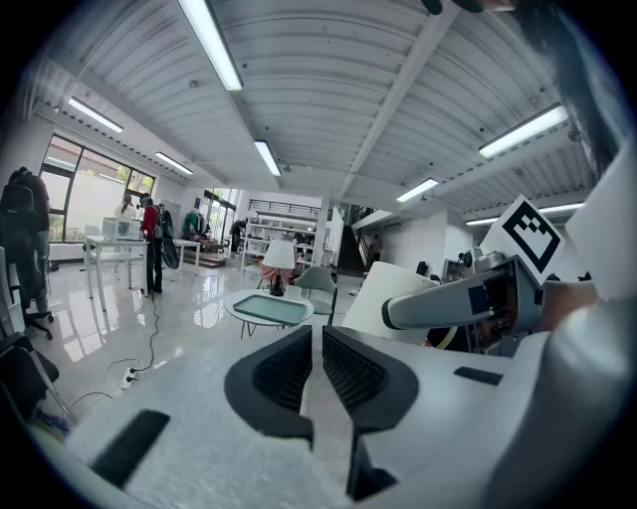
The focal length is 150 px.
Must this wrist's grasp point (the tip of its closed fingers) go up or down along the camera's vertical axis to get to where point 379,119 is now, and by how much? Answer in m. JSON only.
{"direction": "up", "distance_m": 1.722}

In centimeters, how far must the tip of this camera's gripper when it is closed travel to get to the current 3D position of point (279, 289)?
90.7

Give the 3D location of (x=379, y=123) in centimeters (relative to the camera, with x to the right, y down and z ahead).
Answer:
(76.7, -165.1, 147.1)

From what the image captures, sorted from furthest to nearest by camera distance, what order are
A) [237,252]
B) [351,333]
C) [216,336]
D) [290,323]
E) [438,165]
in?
[237,252], [438,165], [216,336], [290,323], [351,333]

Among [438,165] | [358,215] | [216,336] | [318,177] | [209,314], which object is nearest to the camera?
[216,336]

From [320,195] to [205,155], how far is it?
3.226 metres

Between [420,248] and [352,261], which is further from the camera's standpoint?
[352,261]

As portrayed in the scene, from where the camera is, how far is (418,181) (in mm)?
2851

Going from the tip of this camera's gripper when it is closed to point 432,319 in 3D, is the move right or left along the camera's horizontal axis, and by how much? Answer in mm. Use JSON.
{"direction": "right", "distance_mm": 71}

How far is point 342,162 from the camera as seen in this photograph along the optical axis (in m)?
2.827

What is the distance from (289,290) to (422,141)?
107.46 inches

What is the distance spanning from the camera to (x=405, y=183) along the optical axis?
3.094 m

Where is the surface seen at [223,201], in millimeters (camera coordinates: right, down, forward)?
(-3330, -1851, 4595)

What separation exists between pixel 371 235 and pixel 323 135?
172.44 inches

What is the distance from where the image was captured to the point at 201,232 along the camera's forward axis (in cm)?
445.0

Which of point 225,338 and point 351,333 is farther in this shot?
point 225,338

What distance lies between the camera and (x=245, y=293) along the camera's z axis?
85.1 cm

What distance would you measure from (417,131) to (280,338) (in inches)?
106.73

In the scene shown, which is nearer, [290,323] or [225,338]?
[290,323]

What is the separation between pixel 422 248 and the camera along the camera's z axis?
4505 millimetres

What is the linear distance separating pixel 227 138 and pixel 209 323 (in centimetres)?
311.4

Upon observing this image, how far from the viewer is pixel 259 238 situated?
3.944m

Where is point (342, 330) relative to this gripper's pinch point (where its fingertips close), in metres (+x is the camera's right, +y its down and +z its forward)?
(0.009, 0.000, -0.012)

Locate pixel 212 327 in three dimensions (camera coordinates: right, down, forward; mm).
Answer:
(-1167, 809, 1356)

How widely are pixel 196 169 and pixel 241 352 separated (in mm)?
5182

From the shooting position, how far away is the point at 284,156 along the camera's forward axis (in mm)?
2852

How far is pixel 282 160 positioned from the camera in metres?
2.997
